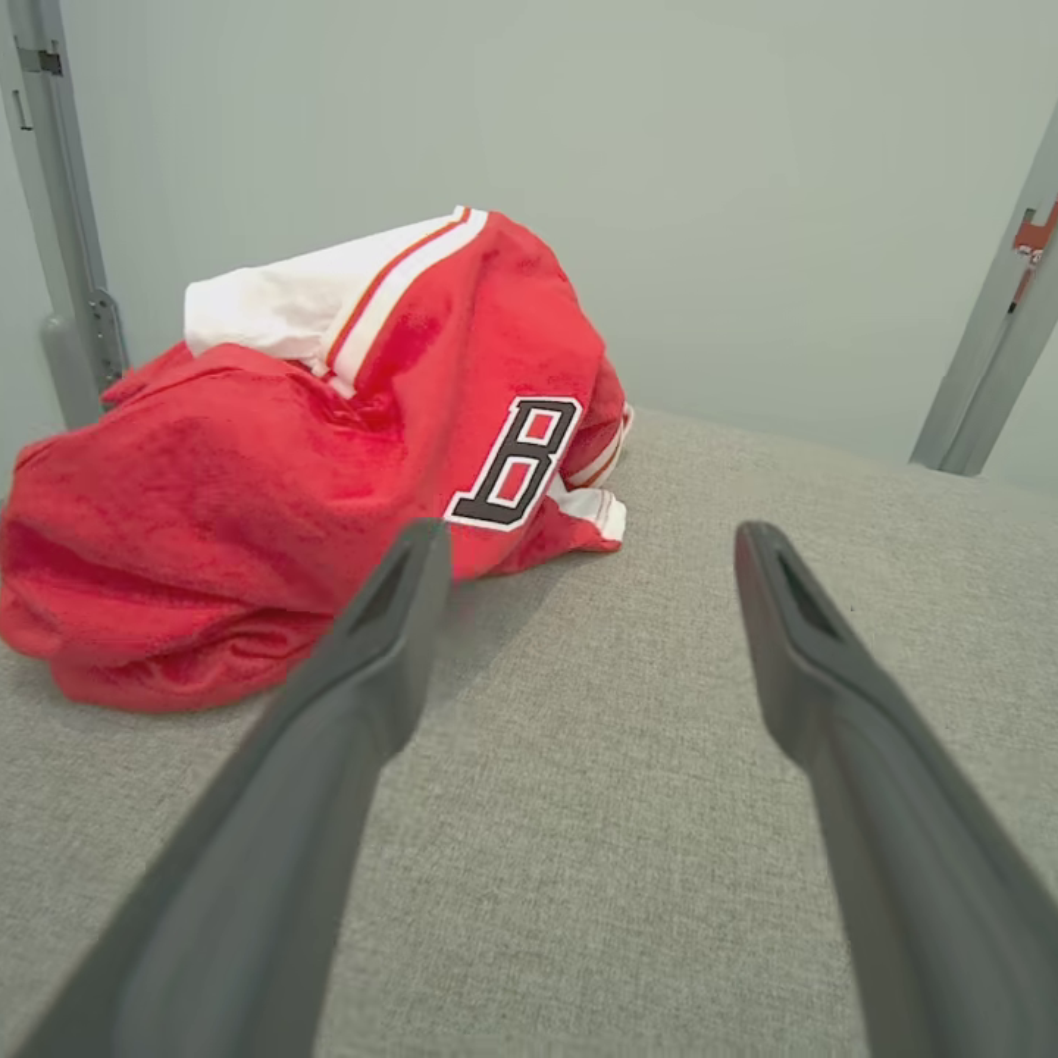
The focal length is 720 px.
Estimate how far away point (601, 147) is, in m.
0.667
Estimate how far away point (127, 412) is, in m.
0.206
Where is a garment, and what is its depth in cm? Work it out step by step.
Pixel: (382, 391)
Edge pixels: (2, 576), (600, 338)
Apparent size = √((600 − 2)² + (576 − 338)²) = 644 px
Real size ≈ 21.4 cm
Distance = focal length × real size ÷ apparent size = 720 × 21.4 ÷ 644 = 23.9 cm
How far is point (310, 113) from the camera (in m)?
0.709
